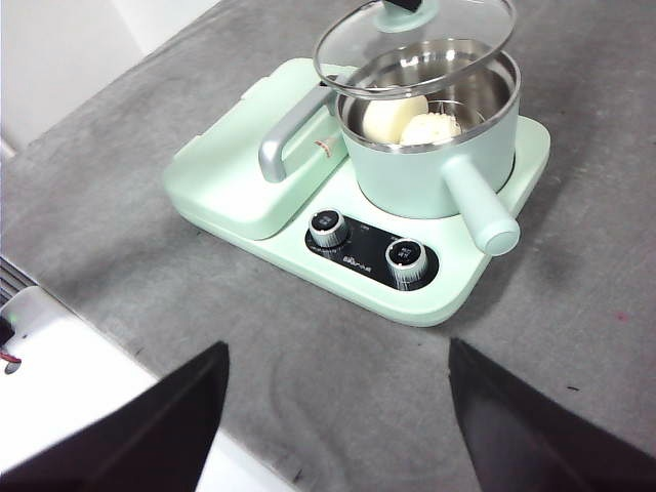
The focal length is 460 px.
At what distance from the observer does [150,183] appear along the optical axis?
654 mm

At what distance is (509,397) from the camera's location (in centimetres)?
8.9

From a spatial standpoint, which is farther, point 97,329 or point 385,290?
point 97,329

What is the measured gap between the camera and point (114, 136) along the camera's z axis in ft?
2.494

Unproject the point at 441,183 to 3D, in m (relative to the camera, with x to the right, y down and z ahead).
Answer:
(0.087, -0.050, 0.381)

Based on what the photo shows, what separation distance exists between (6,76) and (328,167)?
1290 mm

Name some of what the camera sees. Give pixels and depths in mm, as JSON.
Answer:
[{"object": "steamer", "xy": [431, 164], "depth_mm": 366}]

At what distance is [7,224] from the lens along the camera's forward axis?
2.210ft

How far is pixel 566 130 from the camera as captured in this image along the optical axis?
52.4 centimetres

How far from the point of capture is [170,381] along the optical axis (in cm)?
9.8

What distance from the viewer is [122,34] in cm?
151.0

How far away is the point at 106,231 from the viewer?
2.003 feet

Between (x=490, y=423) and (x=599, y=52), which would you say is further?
(x=599, y=52)

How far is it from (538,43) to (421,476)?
1.910 ft

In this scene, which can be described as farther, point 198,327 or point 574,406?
point 198,327

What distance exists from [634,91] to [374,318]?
409mm

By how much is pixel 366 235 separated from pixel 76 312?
35.2 centimetres

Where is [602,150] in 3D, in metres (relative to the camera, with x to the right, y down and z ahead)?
(0.282, -0.100, 0.493)
